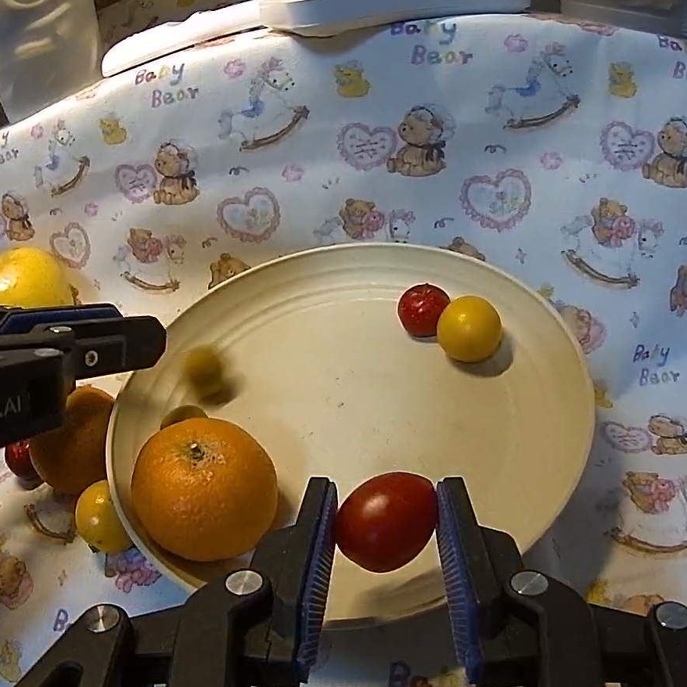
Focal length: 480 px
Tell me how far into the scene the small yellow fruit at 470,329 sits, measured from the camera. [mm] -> Its depth is about 202 millimeters.
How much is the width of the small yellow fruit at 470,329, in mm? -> It measures about 28 millimeters.
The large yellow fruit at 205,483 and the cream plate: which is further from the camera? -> It's the cream plate.
